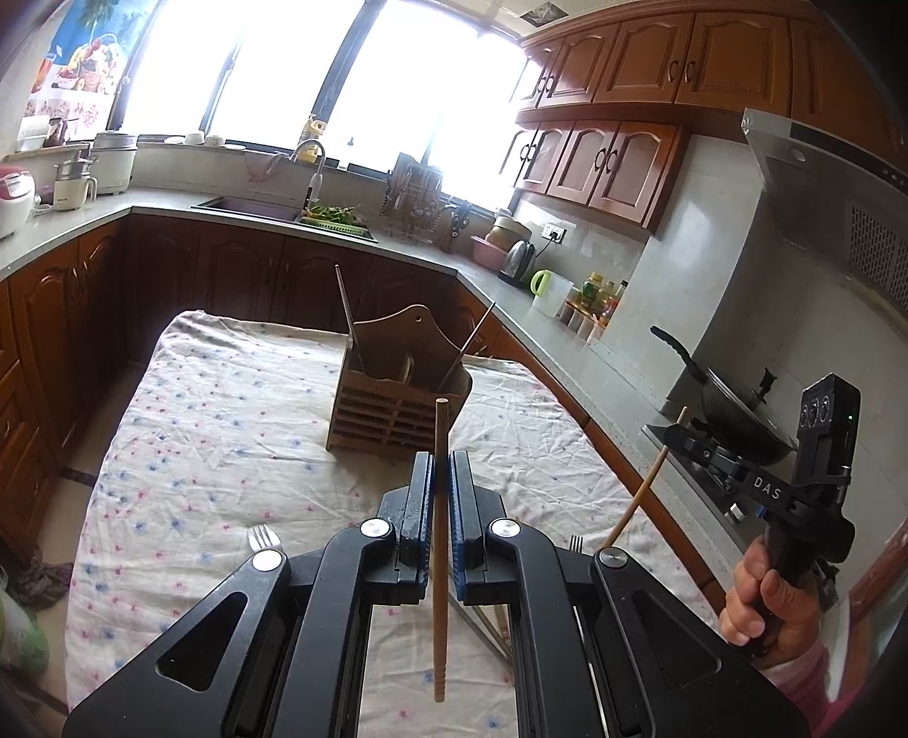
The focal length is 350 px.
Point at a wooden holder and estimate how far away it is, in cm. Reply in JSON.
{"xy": [383, 413], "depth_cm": 39.6}
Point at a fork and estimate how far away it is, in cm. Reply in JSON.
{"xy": [263, 539], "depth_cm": 27.0}
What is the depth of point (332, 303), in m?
1.375
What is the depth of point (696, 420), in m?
0.670
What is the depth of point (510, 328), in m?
1.042
